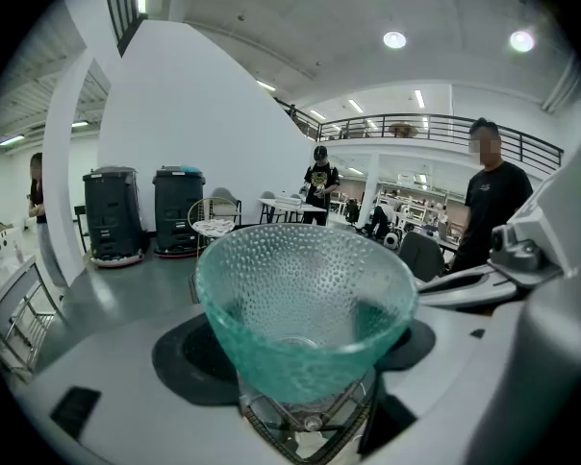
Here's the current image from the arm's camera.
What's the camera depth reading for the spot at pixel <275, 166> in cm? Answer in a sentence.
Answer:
As far as I can tell, the spot at pixel <275, 166> is 281 centimeters from the camera.
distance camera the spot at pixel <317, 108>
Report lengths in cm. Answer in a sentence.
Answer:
The camera sees the spot at pixel <317, 108> at a depth of 587 centimeters.
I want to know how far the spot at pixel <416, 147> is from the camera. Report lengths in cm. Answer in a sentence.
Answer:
The depth of the spot at pixel <416, 147> is 264 centimeters.
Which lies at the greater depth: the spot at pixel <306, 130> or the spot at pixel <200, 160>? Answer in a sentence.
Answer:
Of the spot at pixel <306, 130> and the spot at pixel <200, 160>, the one sitting further away is the spot at pixel <306, 130>.
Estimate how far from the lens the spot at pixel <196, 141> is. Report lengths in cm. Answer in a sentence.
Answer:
The estimated depth of the spot at pixel <196, 141> from the camera is 177 centimeters.
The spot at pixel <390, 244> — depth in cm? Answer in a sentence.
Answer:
Seen from the camera, the spot at pixel <390, 244> lies at a depth of 298 centimeters.
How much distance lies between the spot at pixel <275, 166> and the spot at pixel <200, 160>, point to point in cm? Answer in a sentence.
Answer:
The distance of the spot at pixel <275, 166> from the spot at pixel <200, 160> is about 143 centimeters.
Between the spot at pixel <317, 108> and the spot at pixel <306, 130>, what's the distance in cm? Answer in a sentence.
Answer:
A string stretched from the spot at pixel <317, 108> to the spot at pixel <306, 130> would measure 269 centimeters.
